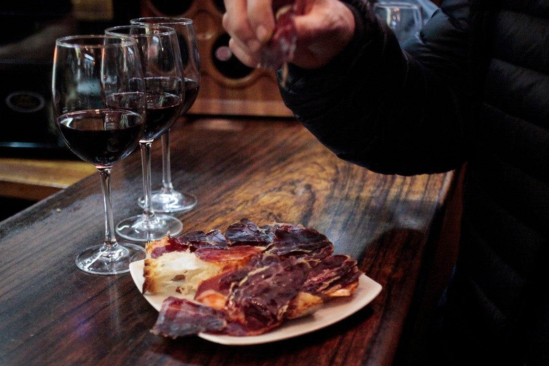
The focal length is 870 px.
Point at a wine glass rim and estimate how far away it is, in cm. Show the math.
Pixel: (96, 37)
Opposite edges: (55, 40), (134, 40)
Apparent size = 134 − 55 = 79 px
Physical size ≈ 6.9 cm
Distance from the camera = focal length × physical size ÷ apparent size = 870 × 6.9 ÷ 79 = 76.0 cm
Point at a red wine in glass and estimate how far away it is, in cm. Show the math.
Pixel: (101, 134)
Opposite edges: (61, 133), (141, 134)
Apparent size = √((141 − 61)² + (134 − 133)²) = 80 px
Physical size ≈ 7.0 cm
Distance from the camera = focal length × physical size ÷ apparent size = 870 × 7.0 ÷ 80 = 76.1 cm
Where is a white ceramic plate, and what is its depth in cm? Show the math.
Pixel: (287, 326)
Opposite edges: (145, 298), (368, 302)
Apparent size = √((368 − 145)² + (302 − 298)²) = 223 px
Physical size ≈ 18.0 cm
Distance from the camera = focal length × physical size ÷ apparent size = 870 × 18.0 ÷ 223 = 70.2 cm
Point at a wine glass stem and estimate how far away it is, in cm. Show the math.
Pixel: (108, 209)
Opposite edges: (104, 167), (111, 250)
Apparent size = √((111 − 104)² + (250 − 167)²) = 83 px
Physical size ≈ 7.6 cm
Distance from the camera = focal length × physical size ÷ apparent size = 870 × 7.6 ÷ 83 = 79.7 cm
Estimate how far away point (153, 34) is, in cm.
83.1
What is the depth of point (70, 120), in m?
0.750
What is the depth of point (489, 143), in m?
0.892
